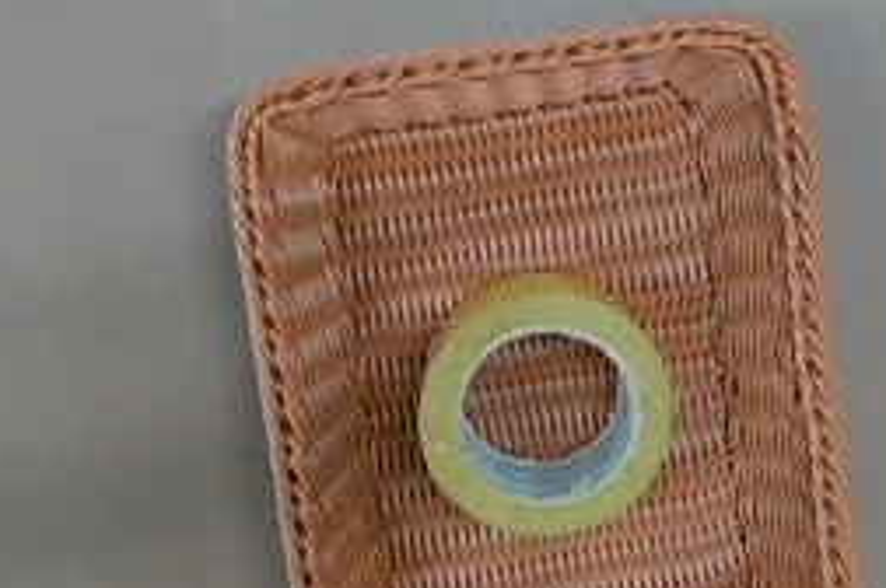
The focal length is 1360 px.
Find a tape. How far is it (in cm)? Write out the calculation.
Position in the image: (530, 498)
Endpoints: (546, 274), (546, 533)
Size in pixels = 533 - 274 = 259 px
True size ≈ 11.5 cm
Distance = focal length * true size / size in pixels = 1360 * 11.5 / 259 = 60.4 cm
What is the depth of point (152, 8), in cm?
61.2
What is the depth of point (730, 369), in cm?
64.0
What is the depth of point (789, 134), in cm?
57.8
